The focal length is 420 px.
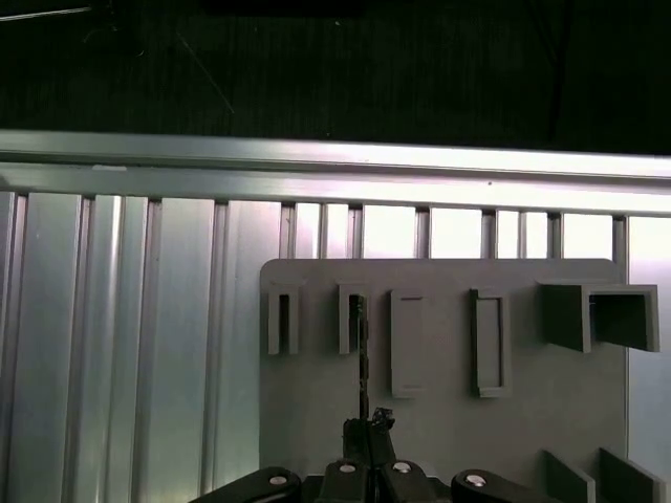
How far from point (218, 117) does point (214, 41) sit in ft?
0.65

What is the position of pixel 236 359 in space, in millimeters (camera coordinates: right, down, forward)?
(-57, 59, 237)

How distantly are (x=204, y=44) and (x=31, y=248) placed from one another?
966mm

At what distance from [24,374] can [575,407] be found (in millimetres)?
315

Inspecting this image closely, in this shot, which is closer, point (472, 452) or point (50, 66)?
point (472, 452)

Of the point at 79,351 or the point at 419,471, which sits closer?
the point at 419,471

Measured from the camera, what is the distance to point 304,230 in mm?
242

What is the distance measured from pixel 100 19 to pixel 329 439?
121.1cm

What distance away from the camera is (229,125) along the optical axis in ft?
3.36

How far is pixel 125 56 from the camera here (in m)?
1.03

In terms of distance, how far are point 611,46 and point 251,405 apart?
4.146 ft

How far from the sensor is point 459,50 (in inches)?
40.83

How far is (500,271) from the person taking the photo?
0.24 meters

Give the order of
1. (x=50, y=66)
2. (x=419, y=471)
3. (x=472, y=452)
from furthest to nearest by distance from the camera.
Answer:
(x=50, y=66)
(x=472, y=452)
(x=419, y=471)

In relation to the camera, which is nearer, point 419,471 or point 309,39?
point 419,471

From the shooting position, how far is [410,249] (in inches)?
9.51

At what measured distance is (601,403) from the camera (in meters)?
0.23

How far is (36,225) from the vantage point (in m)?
0.24

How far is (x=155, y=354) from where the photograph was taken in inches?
9.32

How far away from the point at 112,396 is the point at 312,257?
14.0 centimetres

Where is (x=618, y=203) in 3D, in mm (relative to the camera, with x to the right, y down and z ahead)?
(170, -31, 247)

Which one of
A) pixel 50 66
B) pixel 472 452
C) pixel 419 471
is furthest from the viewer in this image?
pixel 50 66

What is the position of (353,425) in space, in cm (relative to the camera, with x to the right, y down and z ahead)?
(0.7, 6.3, 15.3)
